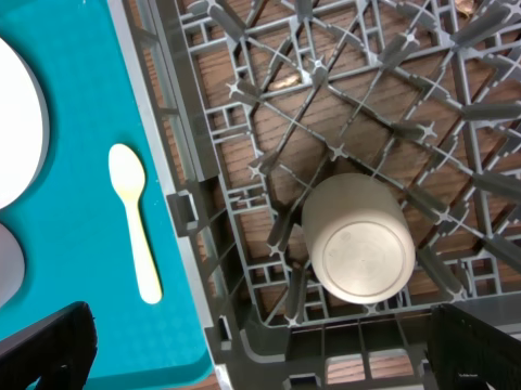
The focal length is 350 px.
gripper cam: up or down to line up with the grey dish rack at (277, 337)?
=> down
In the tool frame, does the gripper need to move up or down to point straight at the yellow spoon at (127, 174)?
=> down
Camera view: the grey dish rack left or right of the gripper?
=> right
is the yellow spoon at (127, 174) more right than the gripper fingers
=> no
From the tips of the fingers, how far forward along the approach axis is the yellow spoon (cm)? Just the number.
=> 23.1
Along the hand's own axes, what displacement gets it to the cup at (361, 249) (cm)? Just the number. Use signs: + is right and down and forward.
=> [5.5, 3.7, 9.1]
